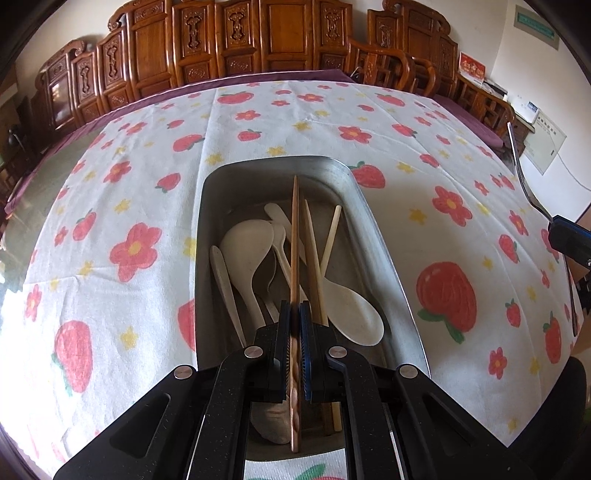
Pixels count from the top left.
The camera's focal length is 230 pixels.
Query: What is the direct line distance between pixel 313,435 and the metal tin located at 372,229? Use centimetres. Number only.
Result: 15.3
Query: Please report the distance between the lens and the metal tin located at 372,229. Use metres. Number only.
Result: 0.154
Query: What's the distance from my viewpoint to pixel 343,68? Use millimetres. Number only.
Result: 908
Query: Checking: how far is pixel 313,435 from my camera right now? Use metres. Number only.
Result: 0.119
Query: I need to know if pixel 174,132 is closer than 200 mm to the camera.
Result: No
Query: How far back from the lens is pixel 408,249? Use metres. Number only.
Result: 0.206
